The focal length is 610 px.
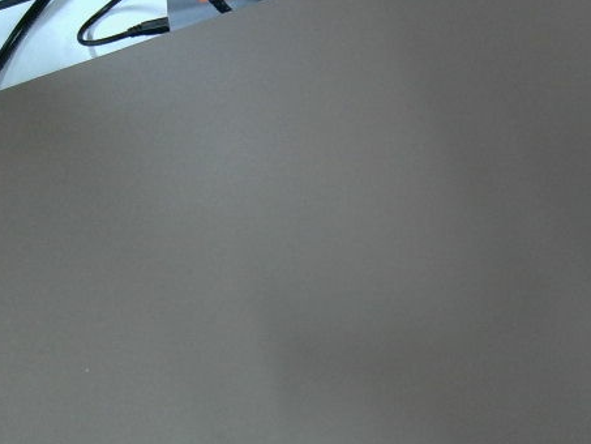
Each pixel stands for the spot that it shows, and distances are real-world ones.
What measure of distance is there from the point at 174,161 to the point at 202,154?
14 millimetres

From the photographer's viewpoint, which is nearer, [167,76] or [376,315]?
[376,315]

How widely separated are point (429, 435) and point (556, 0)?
8.48 inches

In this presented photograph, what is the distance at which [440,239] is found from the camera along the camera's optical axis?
0.262 m

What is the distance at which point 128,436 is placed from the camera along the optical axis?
24.8cm

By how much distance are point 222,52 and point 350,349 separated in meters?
0.158

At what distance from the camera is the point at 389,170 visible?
0.277 meters

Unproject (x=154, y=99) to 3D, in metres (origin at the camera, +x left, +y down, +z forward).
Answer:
(0.067, -0.058, 0.303)

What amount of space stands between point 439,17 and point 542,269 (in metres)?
0.134

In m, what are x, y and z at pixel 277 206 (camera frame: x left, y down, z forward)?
(0.008, -0.007, 0.277)

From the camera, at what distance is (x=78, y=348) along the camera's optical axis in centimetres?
26.5

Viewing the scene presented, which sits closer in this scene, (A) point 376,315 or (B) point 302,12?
(A) point 376,315

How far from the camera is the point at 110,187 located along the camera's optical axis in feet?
0.953

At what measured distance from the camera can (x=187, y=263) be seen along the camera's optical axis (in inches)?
10.75

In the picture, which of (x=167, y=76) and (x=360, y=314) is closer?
(x=360, y=314)

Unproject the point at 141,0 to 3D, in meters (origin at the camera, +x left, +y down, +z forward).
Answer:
(0.092, -0.133, 0.384)

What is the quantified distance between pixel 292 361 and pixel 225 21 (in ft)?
0.566

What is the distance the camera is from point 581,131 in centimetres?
27.2

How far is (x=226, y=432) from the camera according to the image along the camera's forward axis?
0.243 metres

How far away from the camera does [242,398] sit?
24.7 centimetres
